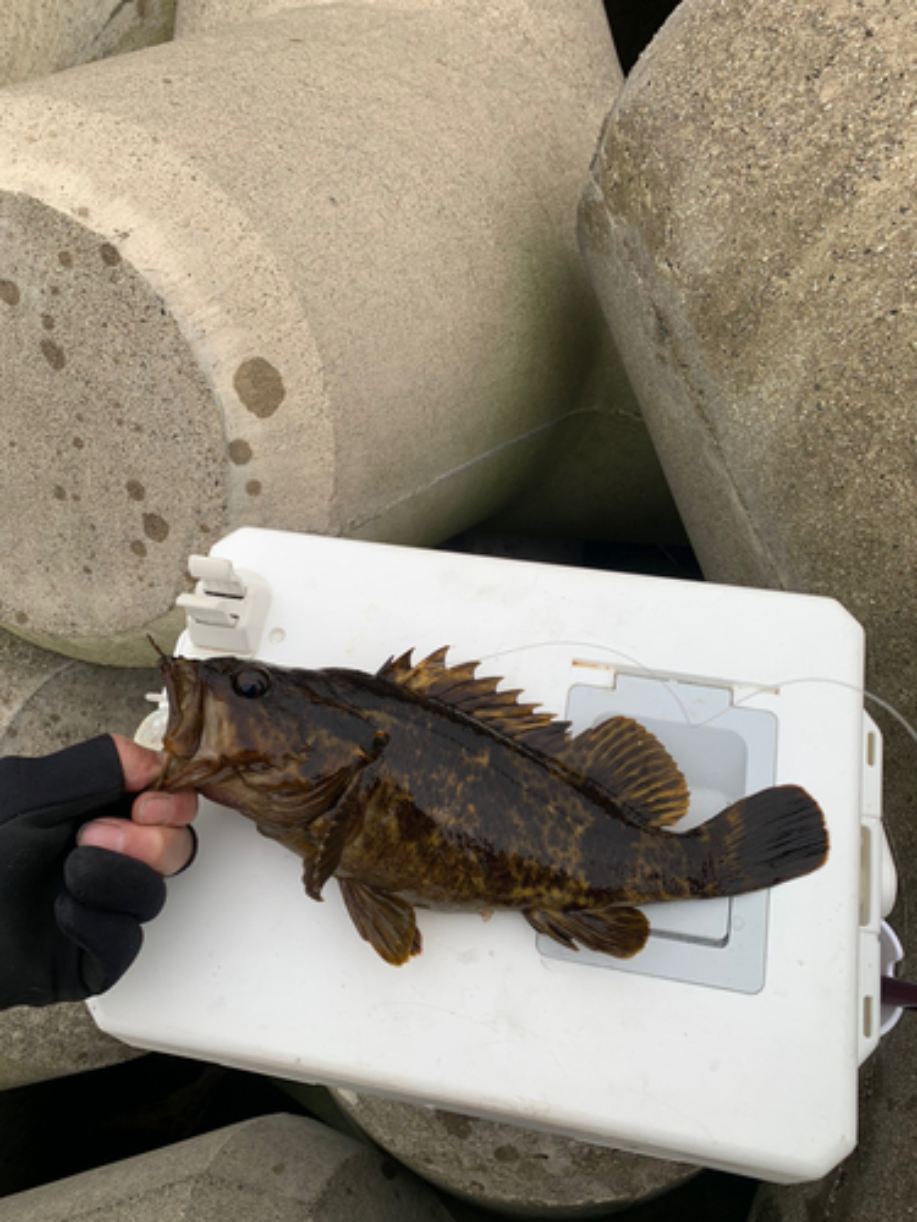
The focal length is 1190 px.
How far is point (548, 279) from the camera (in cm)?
85.7
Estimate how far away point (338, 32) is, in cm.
82.2
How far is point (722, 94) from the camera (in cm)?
70.1
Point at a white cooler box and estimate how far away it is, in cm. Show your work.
Location: (502, 986)
Edge pixels: (201, 810), (876, 934)
Span in pixels = sqrt((876 - 201)^2 + (934 - 810)^2) = 686 px
Physical span ≈ 37.0 cm
Depth = focal length * physical span / span in pixels = 1190 * 37.0 / 686 = 64.2 cm
